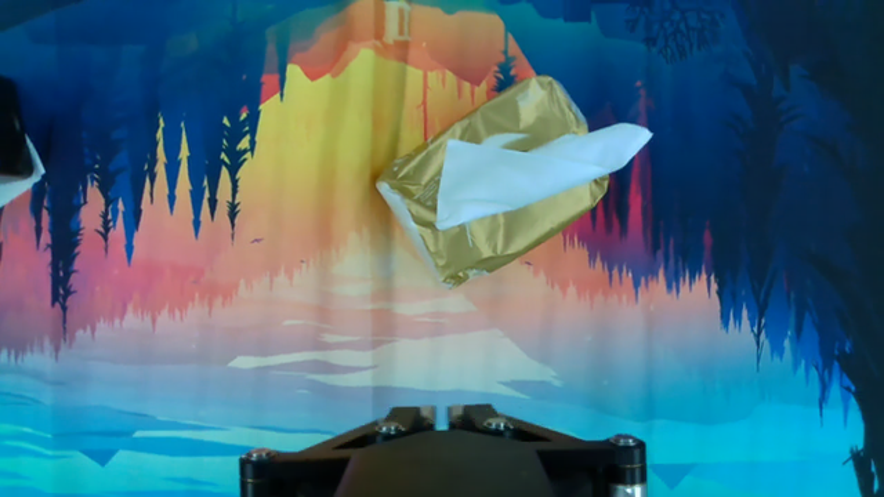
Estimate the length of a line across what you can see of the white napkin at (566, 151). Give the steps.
True size: about 12.3 cm
Edge pixels: (439, 187), (645, 129)
Size in the image = sqrt((645 - 439)^2 + (187 - 129)^2) = 214 px
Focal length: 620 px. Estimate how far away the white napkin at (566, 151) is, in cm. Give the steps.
Depth = focal length * true size / size in the image = 620 * 12.3 / 214 = 35.6 cm
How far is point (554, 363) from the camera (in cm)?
44.8
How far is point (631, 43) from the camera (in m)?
0.45
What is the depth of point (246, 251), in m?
0.43
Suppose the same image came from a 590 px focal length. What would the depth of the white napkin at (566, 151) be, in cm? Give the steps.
Depth = focal length * true size / size in the image = 590 * 12.3 / 214 = 33.9 cm
